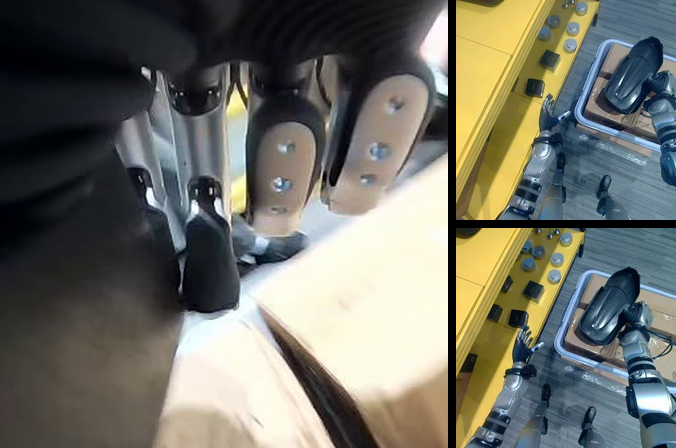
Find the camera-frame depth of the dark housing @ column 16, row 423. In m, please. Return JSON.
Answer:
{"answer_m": 0.061}
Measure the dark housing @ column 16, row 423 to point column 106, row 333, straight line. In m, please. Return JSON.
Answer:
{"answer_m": 0.019}
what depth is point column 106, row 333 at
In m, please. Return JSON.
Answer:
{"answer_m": 0.072}
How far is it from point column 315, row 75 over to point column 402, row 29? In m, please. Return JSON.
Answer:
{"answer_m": 0.021}
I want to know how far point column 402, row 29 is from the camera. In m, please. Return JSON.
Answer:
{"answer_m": 0.074}
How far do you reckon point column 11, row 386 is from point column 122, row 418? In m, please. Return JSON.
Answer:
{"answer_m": 0.022}
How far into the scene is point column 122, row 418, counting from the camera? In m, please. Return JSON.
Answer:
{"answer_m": 0.076}
